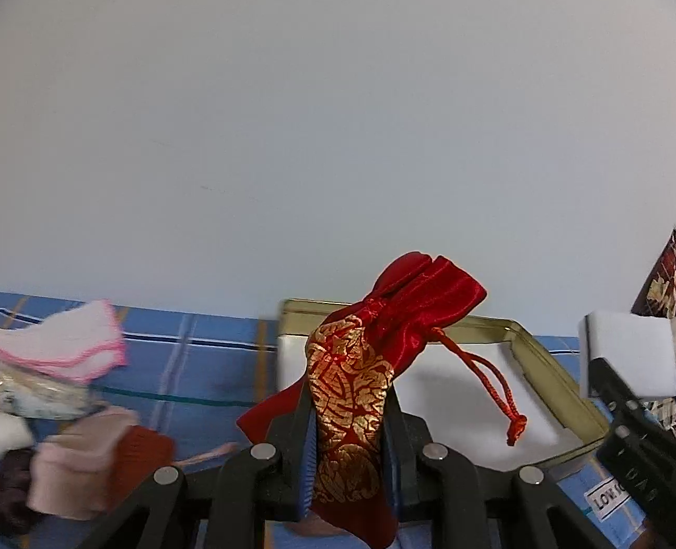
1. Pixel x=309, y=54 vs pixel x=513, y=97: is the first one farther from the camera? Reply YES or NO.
NO.
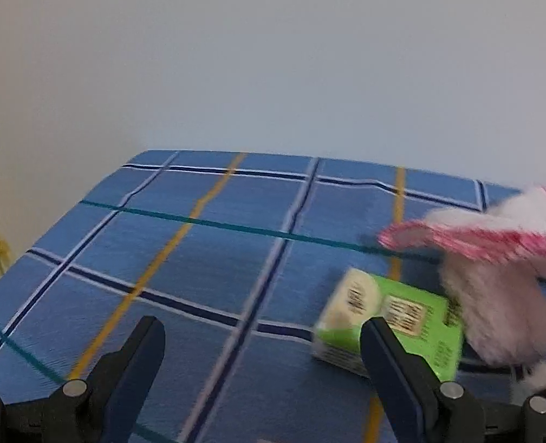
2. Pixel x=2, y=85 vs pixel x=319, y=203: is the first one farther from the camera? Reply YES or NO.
YES.
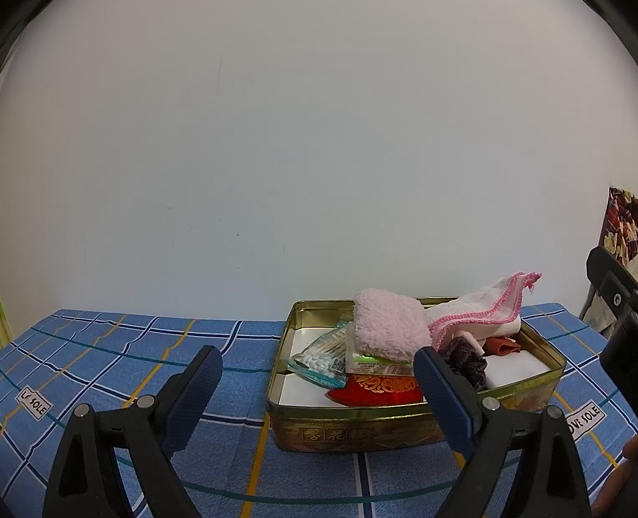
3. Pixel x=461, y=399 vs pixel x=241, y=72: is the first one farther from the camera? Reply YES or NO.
NO.
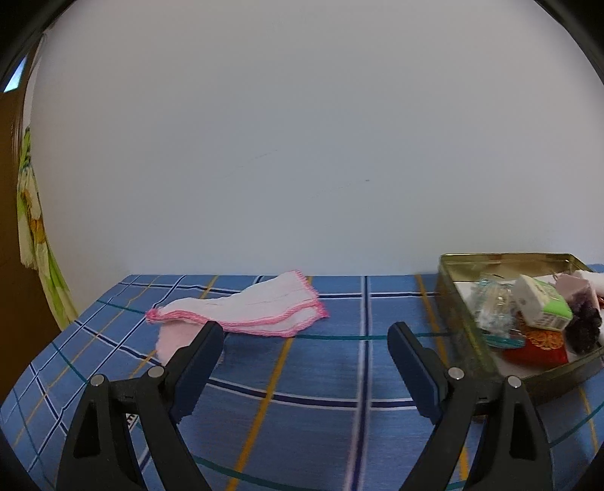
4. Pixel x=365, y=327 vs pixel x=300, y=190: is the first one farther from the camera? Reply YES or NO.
NO.
